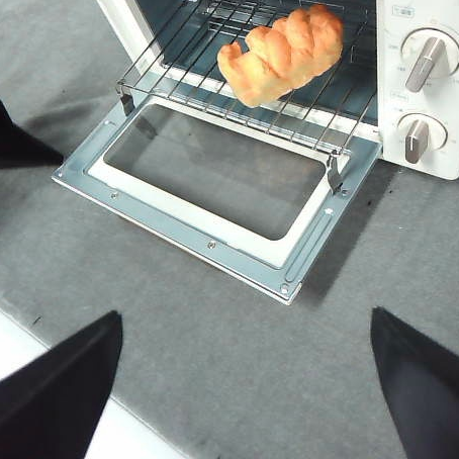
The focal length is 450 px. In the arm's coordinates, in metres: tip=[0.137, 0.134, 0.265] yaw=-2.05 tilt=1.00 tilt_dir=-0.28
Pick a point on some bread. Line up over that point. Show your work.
Bread: at (292, 52)
Where the gripper would land: (348, 450)
Offset right in the picture ≈ 0.002 m
Offset up in the picture ≈ 0.275 m
Picture right, in the arm's axes = (cos(yaw), sin(yaw)) = (cos(-2.05), sin(-2.05)) = (-0.461, -0.887)
Picture up, in the arm's axes = (-sin(yaw), cos(yaw)) = (0.887, -0.461)
Move = offset right × picture right + offset up × picture up = 0.002 × (-0.461, -0.887) + 0.275 × (0.887, -0.461) = (0.243, -0.129) m
New position = tip + move = (0.137, 0.134) + (0.243, -0.129) = (0.380, 0.005) m
Distance to move = √(0.243² + (-0.129)²) = 0.275 m
Lined up before moving (within 0.02 m)? 0.275 ≥ 0.02, so no
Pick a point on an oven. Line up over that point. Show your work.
Oven: at (245, 186)
Where the gripper would land: (348, 450)
Offset right in the picture ≈ -0.072 m
Offset up in the picture ≈ 0.239 m
Picture right, in the arm's axes = (cos(yaw), sin(yaw)) = (cos(-2.05), sin(-2.05)) = (-0.461, -0.887)
Picture up, in the arm's axes = (-sin(yaw), cos(yaw)) = (0.887, -0.461)
Move = offset right × picture right + offset up × picture up = -0.072 × (-0.461, -0.887) + 0.239 × (0.887, -0.461) = (0.245, -0.046) m
New position = tip + move = (0.137, 0.134) + (0.245, -0.046) = (0.382, 0.088) m
Distance to move = √(0.245² + (-0.046)²) = 0.249 m
Lined up before moving (within 0.02 m)? 0.249 ≥ 0.02, so no
